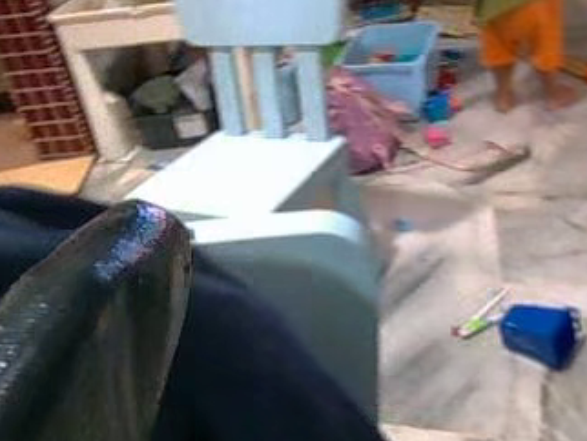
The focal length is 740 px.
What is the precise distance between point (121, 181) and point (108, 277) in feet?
5.476

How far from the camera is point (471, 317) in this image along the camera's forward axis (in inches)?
44.27

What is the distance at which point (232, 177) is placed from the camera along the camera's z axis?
1.113m

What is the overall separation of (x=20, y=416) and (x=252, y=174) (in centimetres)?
105.3

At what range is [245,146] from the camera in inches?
47.19

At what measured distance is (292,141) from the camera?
118.4 cm

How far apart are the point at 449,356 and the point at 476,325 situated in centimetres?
7.4

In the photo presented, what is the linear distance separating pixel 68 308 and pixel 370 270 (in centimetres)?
30.9

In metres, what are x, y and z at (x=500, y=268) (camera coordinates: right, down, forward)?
(0.346, 0.081, 1.201)

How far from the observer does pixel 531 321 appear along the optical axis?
101.0cm

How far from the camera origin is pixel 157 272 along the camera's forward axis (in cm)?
8.9

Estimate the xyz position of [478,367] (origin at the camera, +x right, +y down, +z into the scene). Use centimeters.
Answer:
(26.7, 21.1, 104.2)

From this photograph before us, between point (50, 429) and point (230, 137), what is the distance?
1.188m

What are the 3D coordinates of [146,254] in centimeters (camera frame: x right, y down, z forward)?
(-1.7, 0.4, 8.7)

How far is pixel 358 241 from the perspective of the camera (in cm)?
37.1

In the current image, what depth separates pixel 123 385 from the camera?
3.14 inches

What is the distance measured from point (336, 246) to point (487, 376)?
73.6 centimetres

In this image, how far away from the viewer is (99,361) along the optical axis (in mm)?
73
